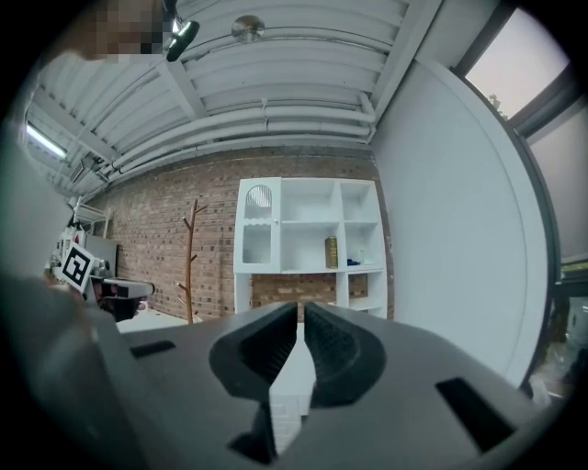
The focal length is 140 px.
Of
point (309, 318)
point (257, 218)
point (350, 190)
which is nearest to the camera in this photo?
point (309, 318)

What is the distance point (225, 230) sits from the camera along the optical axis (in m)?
1.184

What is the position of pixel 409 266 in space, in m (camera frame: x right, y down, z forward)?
(0.912, 0.267, 0.951)

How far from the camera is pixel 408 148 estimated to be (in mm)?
859

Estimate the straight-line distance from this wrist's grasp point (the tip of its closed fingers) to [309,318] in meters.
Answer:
0.021

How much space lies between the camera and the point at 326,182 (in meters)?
0.975

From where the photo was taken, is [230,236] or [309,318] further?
[230,236]

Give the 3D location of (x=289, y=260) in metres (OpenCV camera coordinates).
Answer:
(-0.067, 0.204, 1.075)

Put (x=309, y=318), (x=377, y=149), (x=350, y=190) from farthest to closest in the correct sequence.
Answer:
(x=377, y=149)
(x=350, y=190)
(x=309, y=318)

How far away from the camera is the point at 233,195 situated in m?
1.253

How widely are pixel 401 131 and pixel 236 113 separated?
1449 mm

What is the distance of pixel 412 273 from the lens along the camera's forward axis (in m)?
0.912

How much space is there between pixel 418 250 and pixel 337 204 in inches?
28.52

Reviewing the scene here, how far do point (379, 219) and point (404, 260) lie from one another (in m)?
0.477

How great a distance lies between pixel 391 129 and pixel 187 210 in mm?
2216

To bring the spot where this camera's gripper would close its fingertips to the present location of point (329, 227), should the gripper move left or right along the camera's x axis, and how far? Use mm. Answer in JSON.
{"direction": "right", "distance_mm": 236}

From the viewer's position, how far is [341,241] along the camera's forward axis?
2.897 feet

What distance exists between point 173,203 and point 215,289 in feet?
3.581

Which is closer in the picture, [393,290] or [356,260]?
[356,260]

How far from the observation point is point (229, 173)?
1301 mm

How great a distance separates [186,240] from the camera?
1164mm

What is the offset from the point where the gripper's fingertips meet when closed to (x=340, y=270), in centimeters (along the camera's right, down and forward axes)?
(27.3, 17.6, 73.9)

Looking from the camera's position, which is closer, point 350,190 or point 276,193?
point 276,193

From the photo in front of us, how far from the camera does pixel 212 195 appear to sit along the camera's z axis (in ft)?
4.107

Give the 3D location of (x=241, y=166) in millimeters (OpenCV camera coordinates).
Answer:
(-604, -716, 1320)

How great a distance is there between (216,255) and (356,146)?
1.910 m

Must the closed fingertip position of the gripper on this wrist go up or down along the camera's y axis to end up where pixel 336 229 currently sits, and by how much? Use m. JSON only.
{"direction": "up", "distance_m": 0.084}
